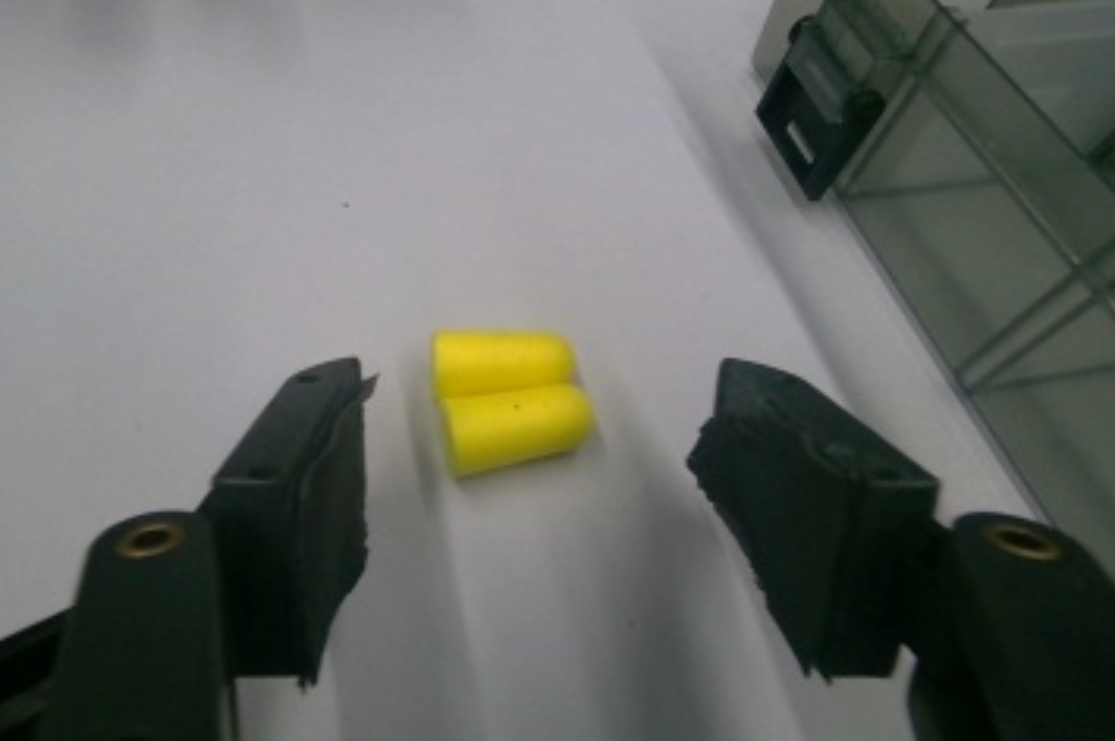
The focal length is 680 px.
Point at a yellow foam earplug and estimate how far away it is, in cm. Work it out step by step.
Position in the image: (519, 425)
Edges: (447, 438), (593, 418)
Apparent size = sqrt((593 - 447)^2 + (438 - 418)^2) = 147 px
Physical size: about 2.4 cm
Distance from the camera = focal length * physical size / apparent size = 680 * 2.4 / 147 = 11.1 cm
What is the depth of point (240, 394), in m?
0.12
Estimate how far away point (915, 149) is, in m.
0.12
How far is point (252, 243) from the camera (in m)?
0.14
